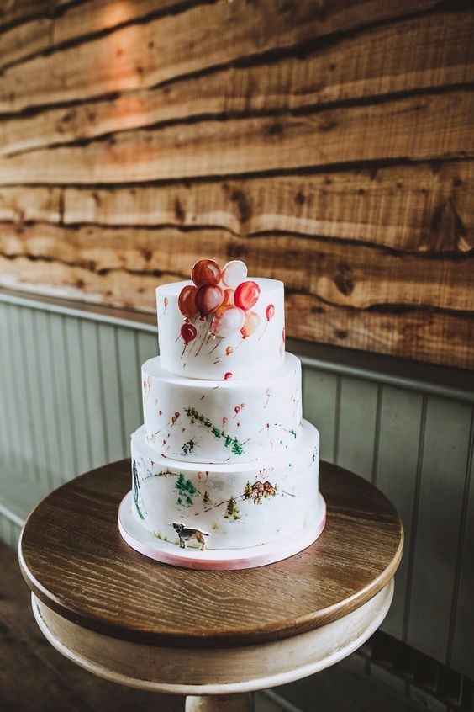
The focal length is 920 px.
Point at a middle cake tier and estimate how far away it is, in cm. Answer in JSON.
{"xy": [221, 414], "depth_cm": 132.2}
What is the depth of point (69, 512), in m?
1.469
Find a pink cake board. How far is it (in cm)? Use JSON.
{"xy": [211, 555], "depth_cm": 132.5}
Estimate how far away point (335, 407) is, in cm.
173.2
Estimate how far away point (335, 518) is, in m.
1.440
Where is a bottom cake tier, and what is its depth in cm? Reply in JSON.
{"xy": [229, 498], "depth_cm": 131.7}
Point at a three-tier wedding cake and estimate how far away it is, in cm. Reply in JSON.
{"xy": [223, 431], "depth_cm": 132.6}
